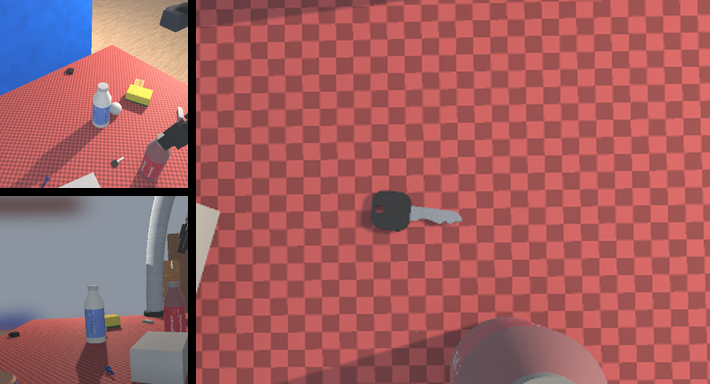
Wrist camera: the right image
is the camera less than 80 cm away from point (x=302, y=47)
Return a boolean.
true
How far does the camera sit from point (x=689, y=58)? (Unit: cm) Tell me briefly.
Around 41.4 cm.
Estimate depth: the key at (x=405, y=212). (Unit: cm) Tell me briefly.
It's about 40.0 cm away.
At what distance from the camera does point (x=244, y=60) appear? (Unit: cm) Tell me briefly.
Somewhere near 41.1 cm.
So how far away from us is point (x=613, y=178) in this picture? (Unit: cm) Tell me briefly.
40.7 cm.
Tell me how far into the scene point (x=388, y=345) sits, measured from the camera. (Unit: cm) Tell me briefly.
Roughly 39.6 cm from the viewpoint.
